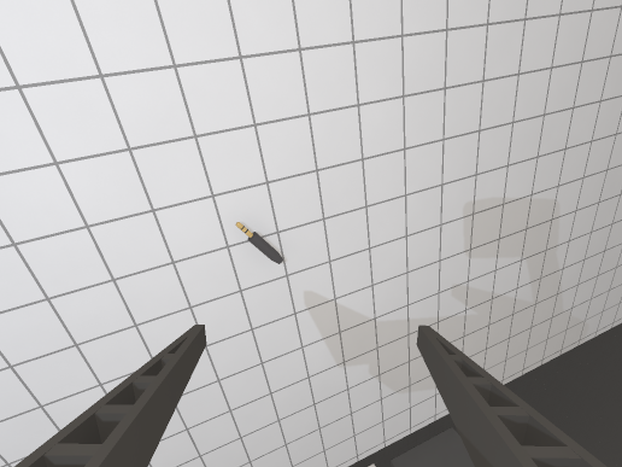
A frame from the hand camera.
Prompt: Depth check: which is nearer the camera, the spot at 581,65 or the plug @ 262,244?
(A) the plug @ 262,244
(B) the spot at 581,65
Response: (A) the plug @ 262,244

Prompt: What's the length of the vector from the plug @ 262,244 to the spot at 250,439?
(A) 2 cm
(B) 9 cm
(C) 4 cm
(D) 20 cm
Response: (D) 20 cm

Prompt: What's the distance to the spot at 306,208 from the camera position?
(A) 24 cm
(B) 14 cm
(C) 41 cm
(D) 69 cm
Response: (A) 24 cm

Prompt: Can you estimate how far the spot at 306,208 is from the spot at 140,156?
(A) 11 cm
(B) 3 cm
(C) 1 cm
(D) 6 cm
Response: (A) 11 cm

